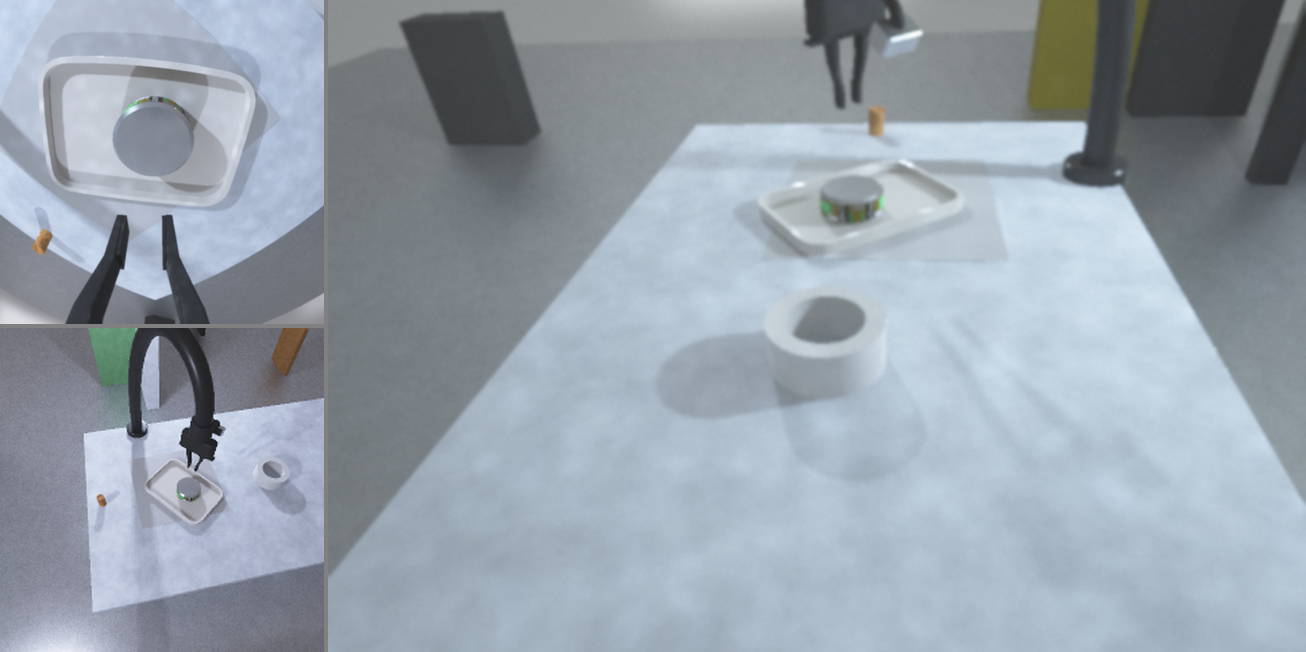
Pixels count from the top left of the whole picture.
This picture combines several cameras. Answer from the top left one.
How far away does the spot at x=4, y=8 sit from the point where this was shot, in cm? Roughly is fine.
around 16 cm
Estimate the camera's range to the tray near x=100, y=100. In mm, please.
around 220 mm
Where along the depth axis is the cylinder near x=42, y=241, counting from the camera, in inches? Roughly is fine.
around 13 in
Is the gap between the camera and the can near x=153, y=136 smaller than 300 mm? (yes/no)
yes
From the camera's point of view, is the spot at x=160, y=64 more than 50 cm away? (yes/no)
no
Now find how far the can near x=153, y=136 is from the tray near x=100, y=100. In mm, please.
around 77 mm
